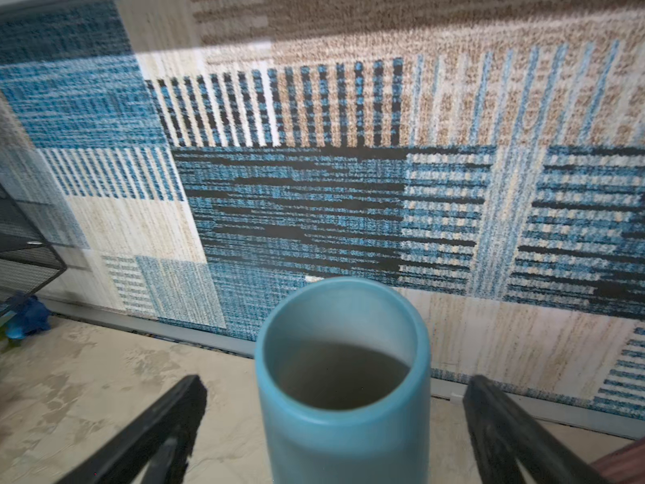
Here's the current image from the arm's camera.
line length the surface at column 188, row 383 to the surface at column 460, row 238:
0.242 metres
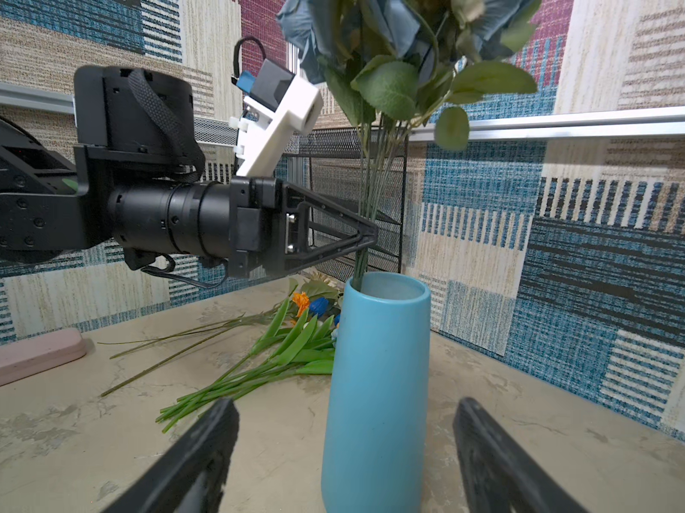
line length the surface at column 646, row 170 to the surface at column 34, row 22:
0.971 metres
